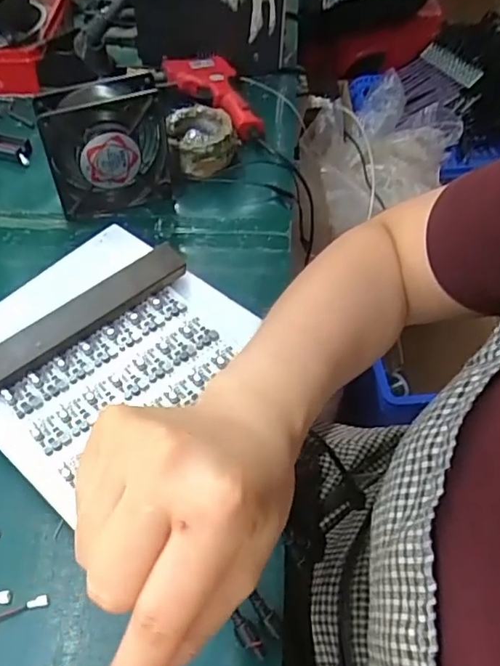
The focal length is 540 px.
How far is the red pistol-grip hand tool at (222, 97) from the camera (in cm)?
66.1
